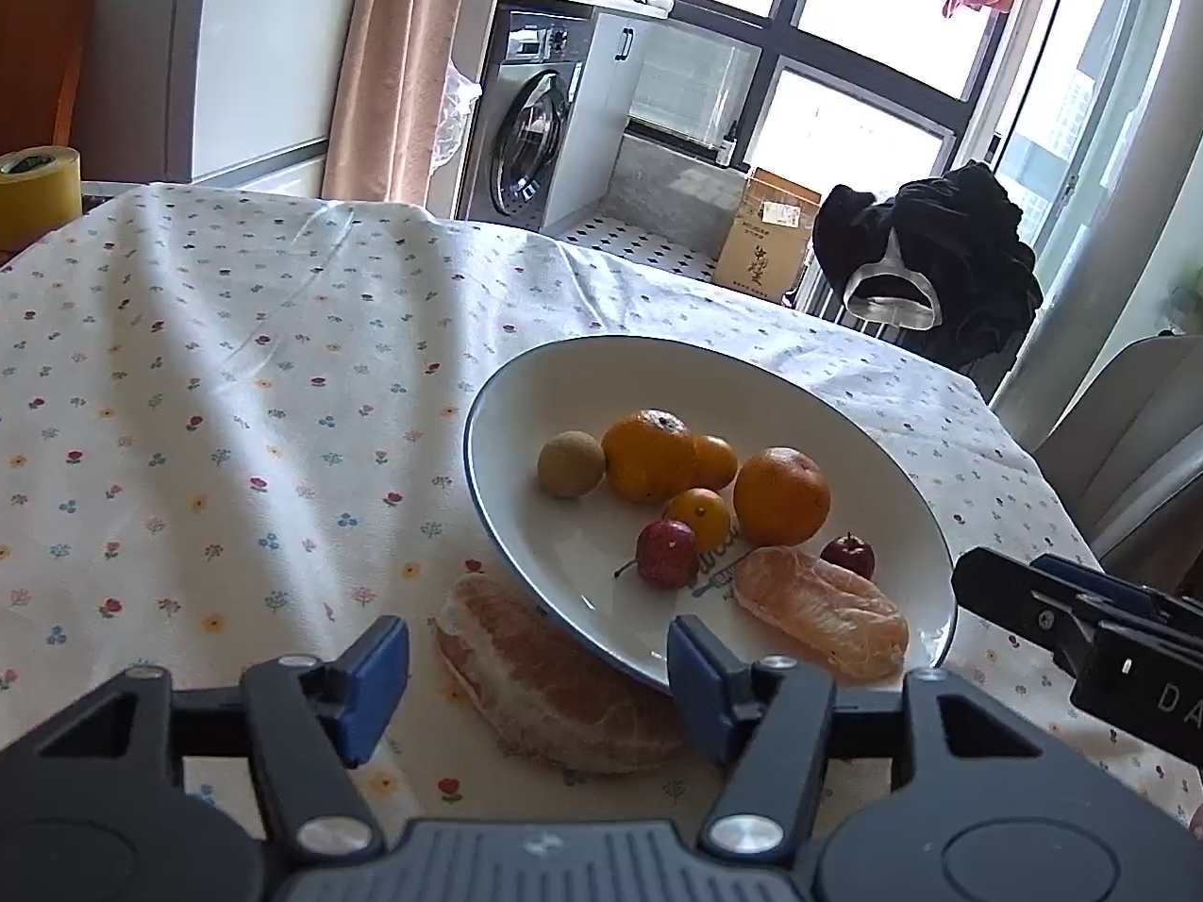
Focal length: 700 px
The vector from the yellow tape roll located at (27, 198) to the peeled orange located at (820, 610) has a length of 497 millimetres.
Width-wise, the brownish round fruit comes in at 27 millimetres.
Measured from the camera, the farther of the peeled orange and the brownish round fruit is the brownish round fruit.
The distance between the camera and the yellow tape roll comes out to 340 millimetres.
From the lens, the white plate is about 270 millimetres away.
